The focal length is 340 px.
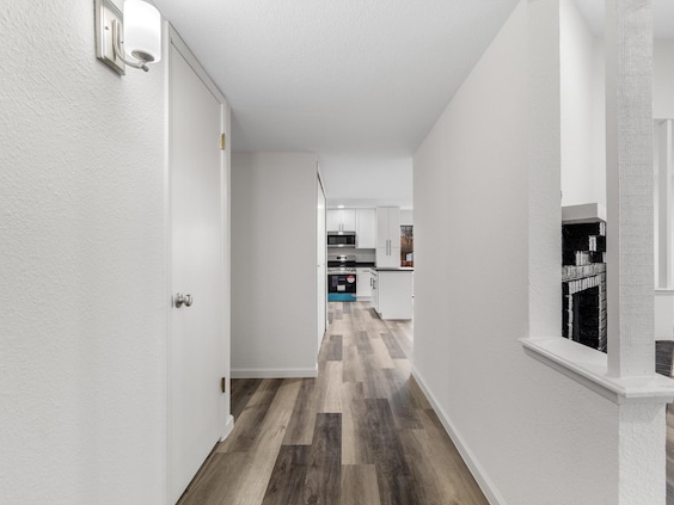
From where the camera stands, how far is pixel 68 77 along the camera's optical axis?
3.27 feet

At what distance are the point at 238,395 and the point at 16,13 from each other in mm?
2912

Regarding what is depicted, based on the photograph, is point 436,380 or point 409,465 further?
point 436,380

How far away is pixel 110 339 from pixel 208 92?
1.54 meters

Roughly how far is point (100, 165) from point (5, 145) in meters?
0.32

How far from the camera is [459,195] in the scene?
213 centimetres

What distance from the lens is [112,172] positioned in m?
1.20

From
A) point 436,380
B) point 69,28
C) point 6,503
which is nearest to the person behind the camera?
point 6,503

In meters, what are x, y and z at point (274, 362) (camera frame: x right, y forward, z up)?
(-0.64, 3.55, -1.14)

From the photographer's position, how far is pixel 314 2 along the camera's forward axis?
1402mm

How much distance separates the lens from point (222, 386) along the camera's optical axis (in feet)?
7.58

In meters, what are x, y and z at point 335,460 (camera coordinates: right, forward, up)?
(-0.01, 2.03, -1.24)

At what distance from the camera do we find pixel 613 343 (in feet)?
2.95

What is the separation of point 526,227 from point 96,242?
1551 millimetres

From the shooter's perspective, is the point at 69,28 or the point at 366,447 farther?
the point at 366,447

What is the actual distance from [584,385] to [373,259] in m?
8.43

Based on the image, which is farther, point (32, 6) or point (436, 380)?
point (436, 380)

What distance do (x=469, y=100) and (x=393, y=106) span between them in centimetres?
59

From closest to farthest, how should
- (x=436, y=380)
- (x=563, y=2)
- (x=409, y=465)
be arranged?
(x=563, y=2)
(x=409, y=465)
(x=436, y=380)

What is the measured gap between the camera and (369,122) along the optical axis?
2.70 metres

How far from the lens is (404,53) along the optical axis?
174 cm

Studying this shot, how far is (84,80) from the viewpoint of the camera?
1057mm

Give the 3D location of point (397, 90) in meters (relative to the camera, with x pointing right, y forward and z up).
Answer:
(0.39, 2.14, 1.03)
